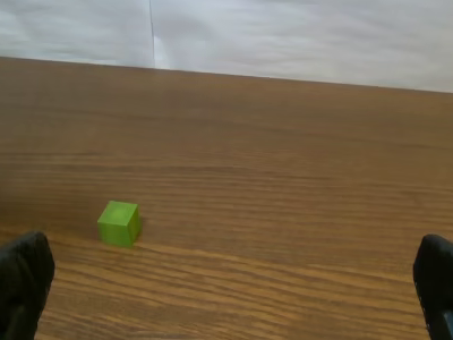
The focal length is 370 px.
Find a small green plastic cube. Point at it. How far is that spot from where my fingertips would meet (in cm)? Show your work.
Where the fingertips would meet: pixel (232, 254), depth ≈ 9.9 cm
Small green plastic cube: pixel (118, 221), depth ≈ 30.5 cm
Forward = object depth − fingertip depth = 30.5 − 9.9 = 20.6 cm
Right of the fingertips ≈ -9.3 cm
Down from the fingertips ≈ 3.7 cm
Total distance = √(forward² + right² + down²) = √(20.6² + (-9.3)² + 3.7²) = 22.9 cm
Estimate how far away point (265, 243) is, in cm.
32.4
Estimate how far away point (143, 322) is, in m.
0.259
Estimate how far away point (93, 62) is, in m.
0.675
